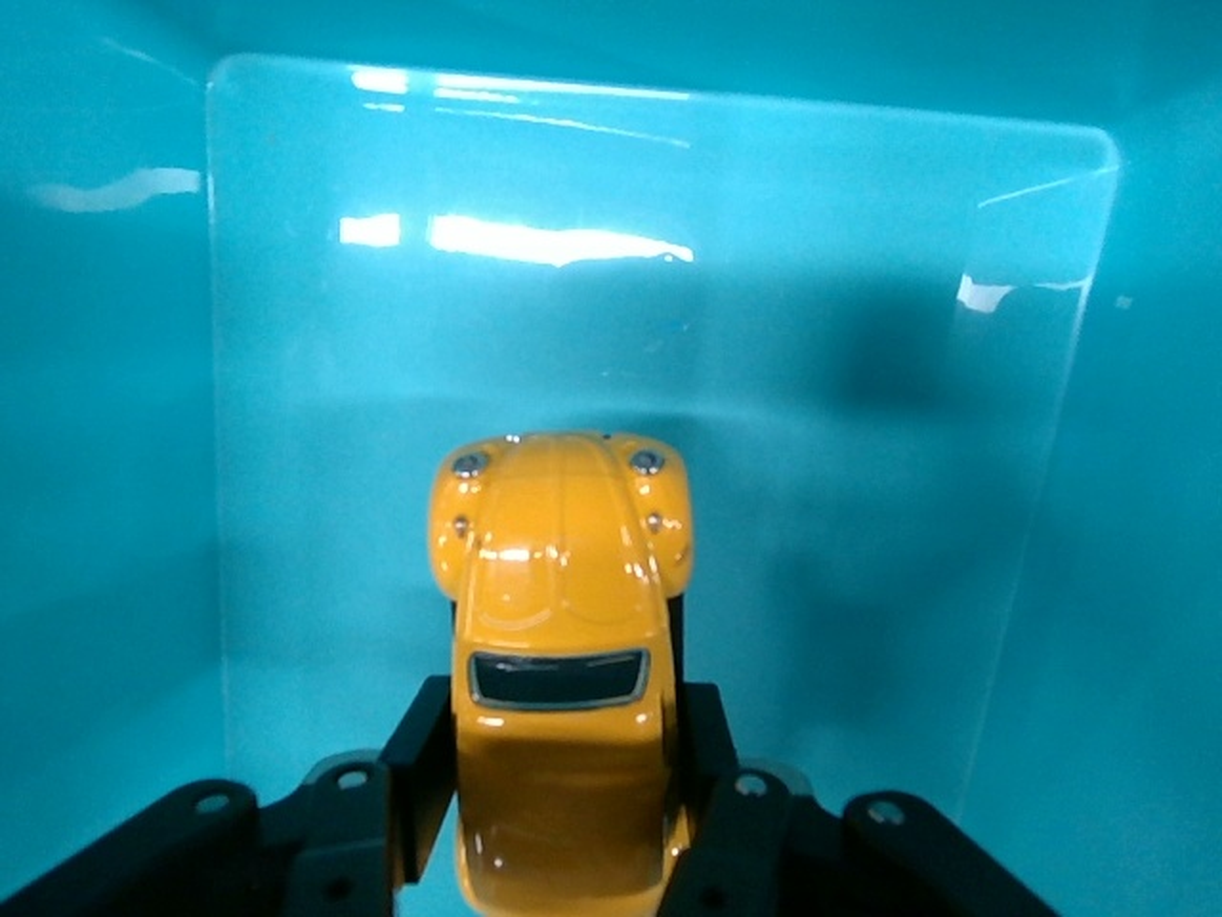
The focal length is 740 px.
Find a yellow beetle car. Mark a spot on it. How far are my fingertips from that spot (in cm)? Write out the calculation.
Where the fingertips would meet: at (570, 746), depth ≈ 16.4 cm
Yellow beetle car: at (560, 650), depth ≈ 12.3 cm
Ahead = object depth − fingertip depth = 12.3 − 16.4 = -4.1 cm
Right of the fingertips ≈ 0.1 cm
Down from the fingertips ≈ -3.2 cm
Total distance = √(ahead² + right² + down²) = √((-4.1)² + 0.1² + (-3.2)²) = 5.2 cm
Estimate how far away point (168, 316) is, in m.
0.18
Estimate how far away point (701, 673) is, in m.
0.21
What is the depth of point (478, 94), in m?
0.18
